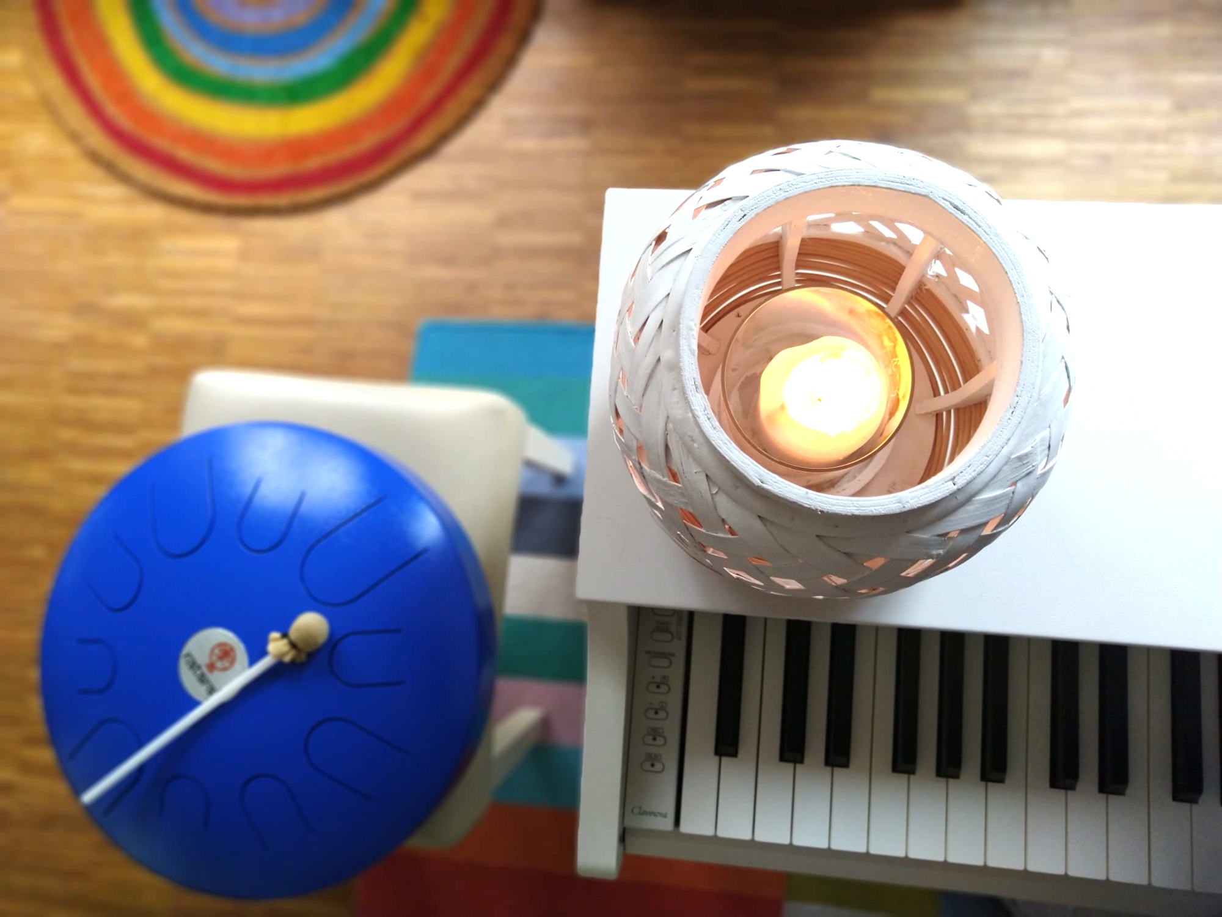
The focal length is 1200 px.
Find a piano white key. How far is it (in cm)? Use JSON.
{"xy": [1136, 791], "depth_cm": 75.0}
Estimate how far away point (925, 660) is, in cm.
77.3
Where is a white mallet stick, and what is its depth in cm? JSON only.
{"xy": [276, 653], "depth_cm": 77.6}
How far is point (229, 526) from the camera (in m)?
0.810
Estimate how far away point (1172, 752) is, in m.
0.748
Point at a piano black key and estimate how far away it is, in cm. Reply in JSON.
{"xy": [1113, 719], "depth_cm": 74.6}
